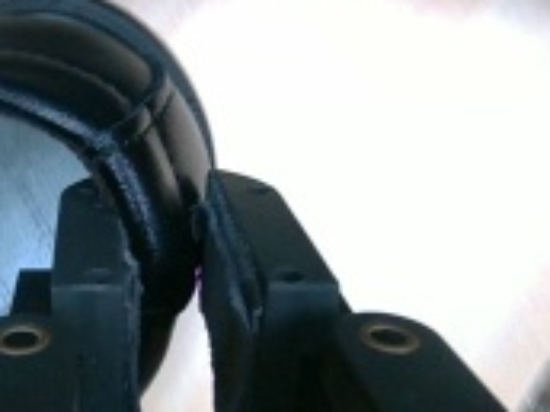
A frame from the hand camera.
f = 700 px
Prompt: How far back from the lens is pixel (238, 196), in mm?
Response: 106 mm or so.

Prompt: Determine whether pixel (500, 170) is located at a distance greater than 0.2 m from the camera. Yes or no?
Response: yes

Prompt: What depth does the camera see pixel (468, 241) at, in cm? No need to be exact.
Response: The depth is 23 cm.

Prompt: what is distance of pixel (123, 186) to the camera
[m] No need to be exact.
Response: Estimated at 0.09 m.

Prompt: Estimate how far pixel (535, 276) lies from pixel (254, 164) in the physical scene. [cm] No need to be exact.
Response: 10 cm

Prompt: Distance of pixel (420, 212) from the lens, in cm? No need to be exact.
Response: 23 cm from the camera.

